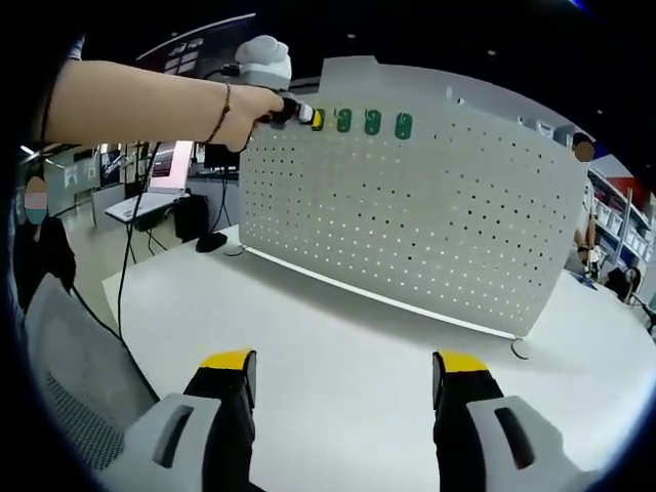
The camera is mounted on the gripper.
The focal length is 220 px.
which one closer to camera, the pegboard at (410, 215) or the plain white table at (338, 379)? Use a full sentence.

Checking the pegboard at (410, 215) against the plain white table at (338, 379), the one with less depth is the plain white table.

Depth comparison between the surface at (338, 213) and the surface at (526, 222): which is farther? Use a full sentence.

Of the surface at (338, 213) and the surface at (526, 222), the more distant from the viewpoint is the surface at (338, 213).

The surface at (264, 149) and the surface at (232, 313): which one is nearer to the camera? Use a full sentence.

Comparing how far the surface at (264, 149) and the surface at (232, 313) are from the camera, the nearer is the surface at (232, 313).

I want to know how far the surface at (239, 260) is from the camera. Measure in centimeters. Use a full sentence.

The photo places the surface at (239, 260) at a depth of 48.0 cm.

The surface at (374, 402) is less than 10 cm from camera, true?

No.

